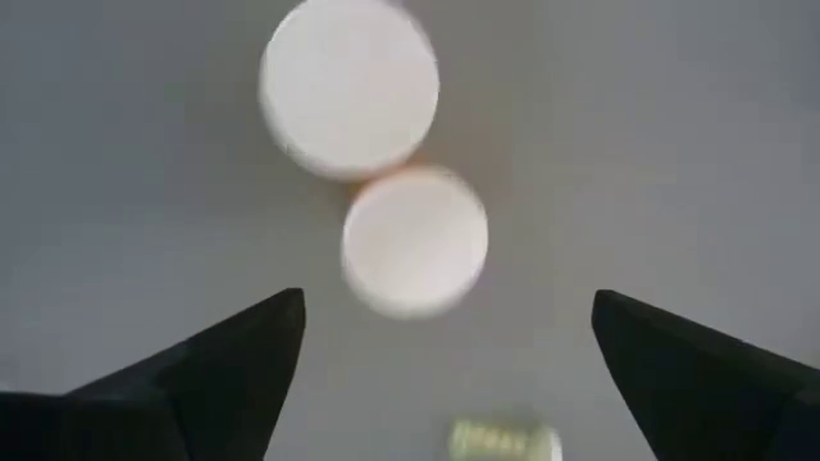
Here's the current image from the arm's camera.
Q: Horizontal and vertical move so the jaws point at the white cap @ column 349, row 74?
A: 2.9cm to the left and 5.8cm up
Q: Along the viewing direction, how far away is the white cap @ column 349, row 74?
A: about 12.0cm
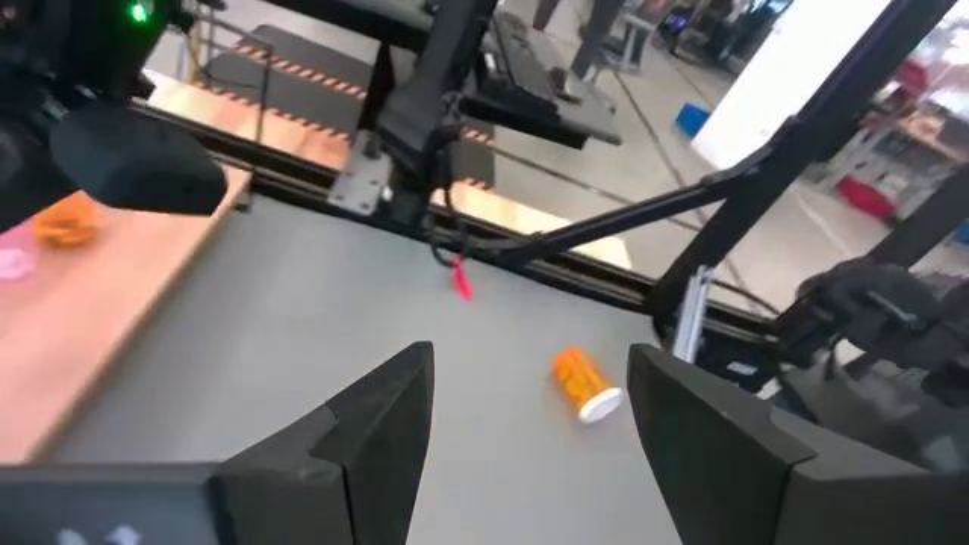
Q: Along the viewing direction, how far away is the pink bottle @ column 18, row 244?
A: about 34.1cm
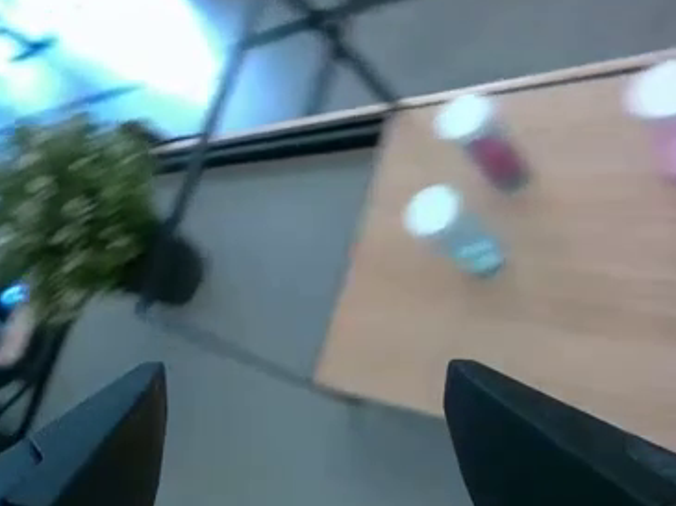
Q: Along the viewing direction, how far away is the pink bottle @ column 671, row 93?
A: about 22.8cm
